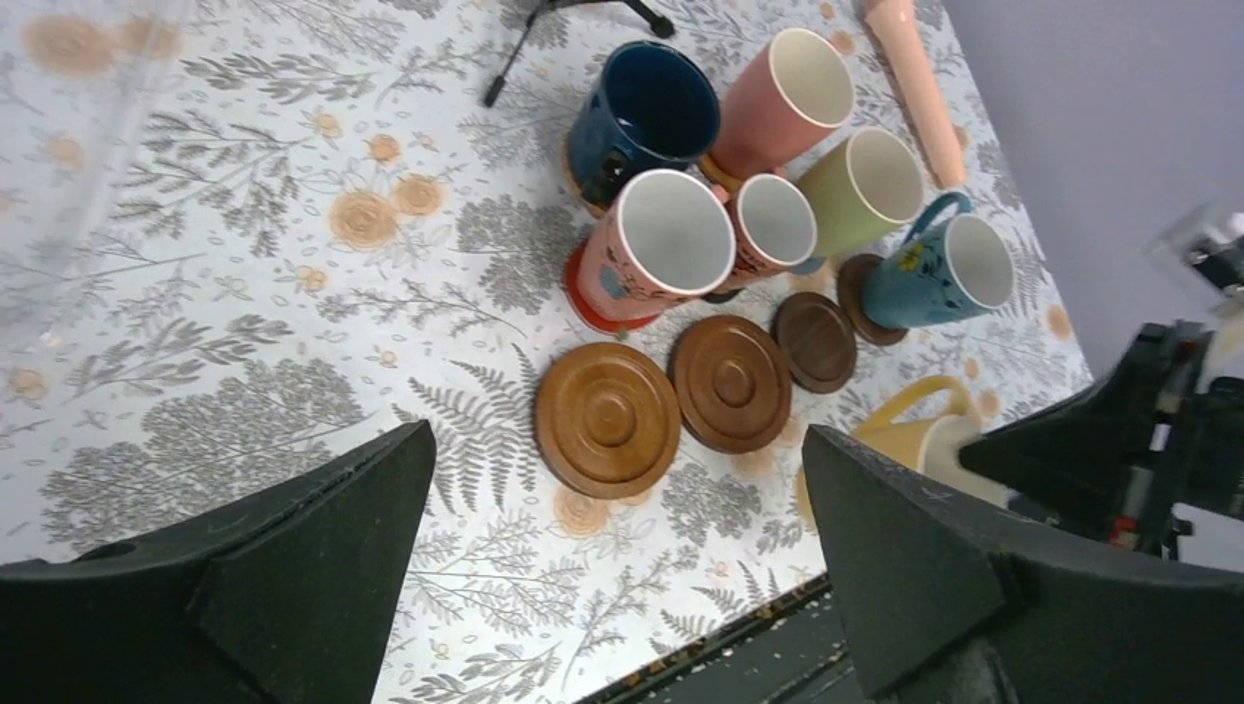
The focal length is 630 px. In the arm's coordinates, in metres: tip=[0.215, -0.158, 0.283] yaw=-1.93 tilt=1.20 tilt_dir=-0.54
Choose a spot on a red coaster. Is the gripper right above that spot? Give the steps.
Red coaster: pixel (606, 326)
Where the gripper would land: (432, 504)
Error right in the picture: about 0.111 m
Error up in the picture: about 0.130 m
Picture right, in the arm's axes = (cos(yaw), sin(yaw)) = (cos(-1.93), sin(-1.93)) = (-0.352, -0.936)
Picture up, in the arm's axes = (-sin(yaw), cos(yaw)) = (0.936, -0.352)
Move = error right * picture right + error up * picture up = 0.111 * (-0.352, -0.936) + 0.130 * (0.936, -0.352) = (0.083, -0.150) m
Target = tip + move = (0.215, -0.158) + (0.083, -0.150) = (0.298, -0.308) m
Distance to move = sqrt(0.083^2 + (-0.150)^2) = 0.171 m
Lined up (within 0.02 m)? 0.171 >= 0.02, so no
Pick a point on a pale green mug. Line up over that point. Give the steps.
Pale green mug: pixel (853, 198)
Where the gripper would land: (432, 504)
Error right in the picture: about 0.268 m
Error up in the picture: about 0.223 m
Picture right, in the arm's axes = (cos(yaw), sin(yaw)) = (cos(-1.93), sin(-1.93)) = (-0.352, -0.936)
Picture up, in the arm's axes = (-sin(yaw), cos(yaw)) = (0.936, -0.352)
Move = error right * picture right + error up * picture up = 0.268 * (-0.352, -0.936) + 0.223 * (0.936, -0.352) = (0.114, -0.329) m
Target = tip + move = (0.215, -0.158) + (0.114, -0.329) = (0.329, -0.487) m
Distance to move = sqrt(0.114^2 + (-0.329)^2) = 0.348 m
Lined up already (within 0.02 m)? 0.348 >= 0.02, so no
